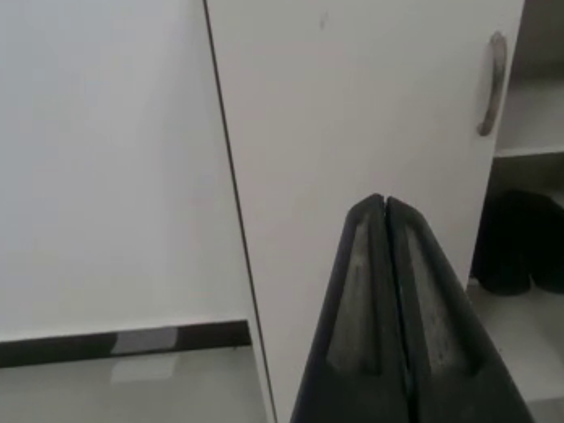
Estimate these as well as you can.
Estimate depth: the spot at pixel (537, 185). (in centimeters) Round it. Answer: 79
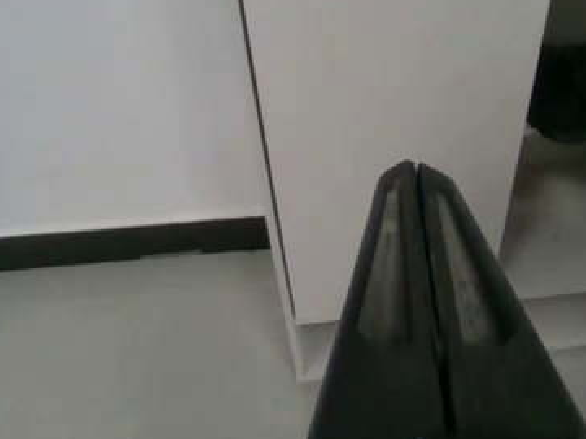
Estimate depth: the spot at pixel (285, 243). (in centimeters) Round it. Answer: 55
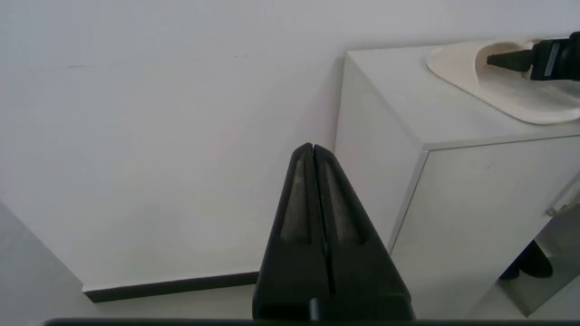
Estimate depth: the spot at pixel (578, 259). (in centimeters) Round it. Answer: 58
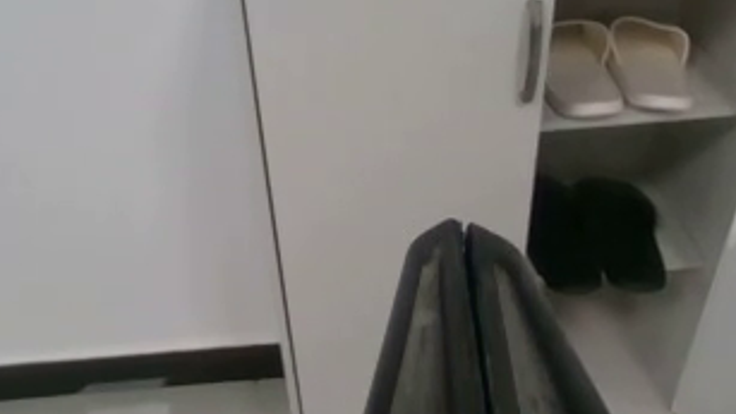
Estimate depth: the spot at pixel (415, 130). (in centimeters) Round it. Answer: 67
